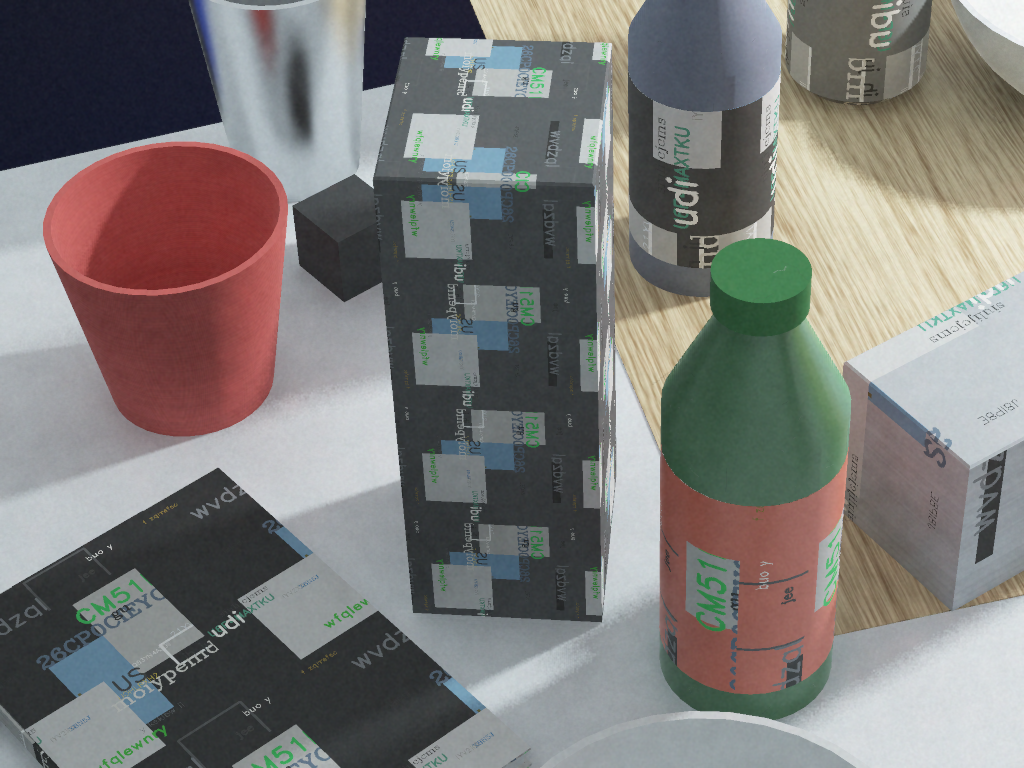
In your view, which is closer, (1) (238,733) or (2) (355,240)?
(1) (238,733)

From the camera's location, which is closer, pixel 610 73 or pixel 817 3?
pixel 610 73

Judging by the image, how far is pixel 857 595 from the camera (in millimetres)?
876

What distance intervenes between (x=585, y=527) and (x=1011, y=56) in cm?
32.0

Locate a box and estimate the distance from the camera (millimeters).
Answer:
(502, 322), 781 millimeters

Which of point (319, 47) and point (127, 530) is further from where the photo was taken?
point (319, 47)

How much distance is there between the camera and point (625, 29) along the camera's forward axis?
1.14 meters

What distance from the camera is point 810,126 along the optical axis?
107.7 cm

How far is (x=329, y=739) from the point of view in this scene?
82.6cm

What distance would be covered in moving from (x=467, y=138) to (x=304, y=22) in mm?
242

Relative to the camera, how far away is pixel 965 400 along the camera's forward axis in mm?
845

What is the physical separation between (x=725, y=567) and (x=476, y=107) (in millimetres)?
164

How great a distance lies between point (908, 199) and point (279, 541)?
0.32 m

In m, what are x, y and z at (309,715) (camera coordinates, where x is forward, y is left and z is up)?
(0.834, 0.068, -0.111)

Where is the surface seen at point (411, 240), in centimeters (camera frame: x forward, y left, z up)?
(76.2, 3.1, 4.4)

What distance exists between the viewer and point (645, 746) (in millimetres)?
790

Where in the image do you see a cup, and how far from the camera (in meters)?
(167,242), 0.969 meters

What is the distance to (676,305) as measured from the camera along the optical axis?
99.4 cm

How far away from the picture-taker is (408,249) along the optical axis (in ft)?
2.51
